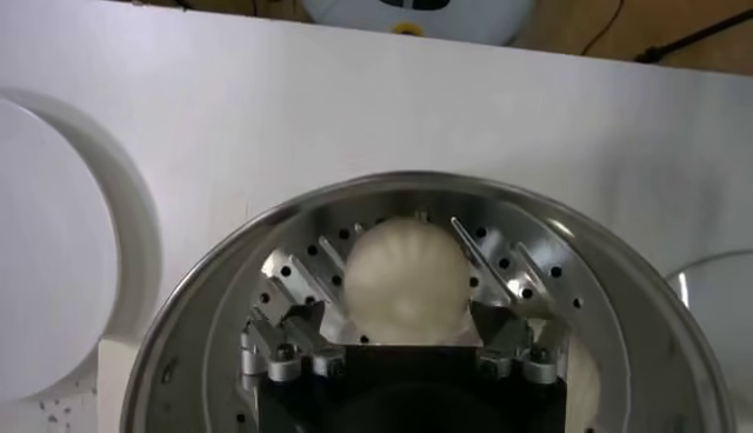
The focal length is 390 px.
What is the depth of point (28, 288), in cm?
41.1
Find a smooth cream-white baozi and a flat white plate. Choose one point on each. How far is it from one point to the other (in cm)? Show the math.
Smooth cream-white baozi: at (406, 282), depth ≈ 20.6 cm
Flat white plate: at (53, 294), depth ≈ 40.8 cm
Offset across the image ≈ 36.6 cm
Depth offset = 40.8 − 20.6 = 20.2 cm
Straight-line distance = √(offset across the image² + depth offset²) = √(36.6² + 20.2²) = 41.8 cm
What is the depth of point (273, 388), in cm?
13.8
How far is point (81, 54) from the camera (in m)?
0.386
